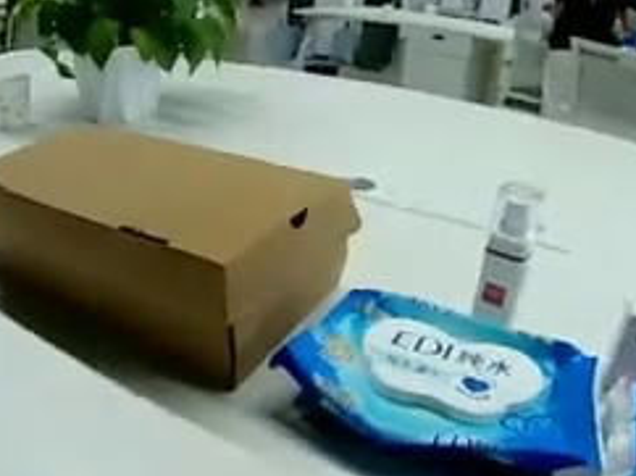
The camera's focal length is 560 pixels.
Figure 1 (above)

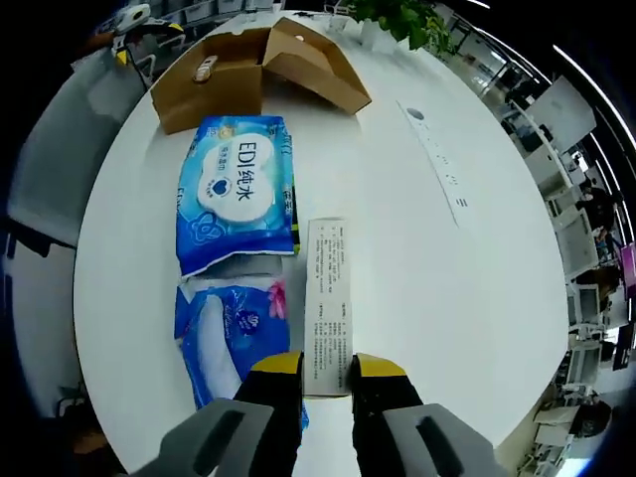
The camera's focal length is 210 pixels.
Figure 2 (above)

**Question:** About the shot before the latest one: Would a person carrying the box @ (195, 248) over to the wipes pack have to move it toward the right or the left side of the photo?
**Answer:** Right.

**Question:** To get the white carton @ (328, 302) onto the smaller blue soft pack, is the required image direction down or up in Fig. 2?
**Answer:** Up.

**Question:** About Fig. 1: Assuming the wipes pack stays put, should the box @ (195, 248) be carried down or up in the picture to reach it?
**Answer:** Down.

